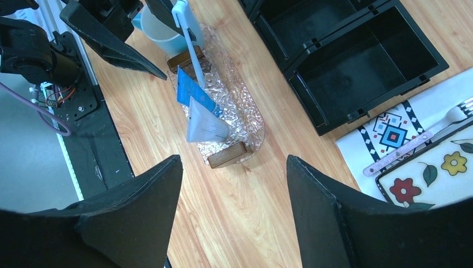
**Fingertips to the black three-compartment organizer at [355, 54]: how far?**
That's about 36.8 cm.

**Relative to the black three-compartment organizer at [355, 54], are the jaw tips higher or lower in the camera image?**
In the camera image, the jaw tips appear lower than the black three-compartment organizer at [355, 54].

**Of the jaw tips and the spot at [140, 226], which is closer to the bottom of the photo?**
The spot at [140, 226] is closer to the bottom edge than the jaw tips.

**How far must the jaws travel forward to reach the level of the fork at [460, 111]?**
That'd be 17.5 cm.

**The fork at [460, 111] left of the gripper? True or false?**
False

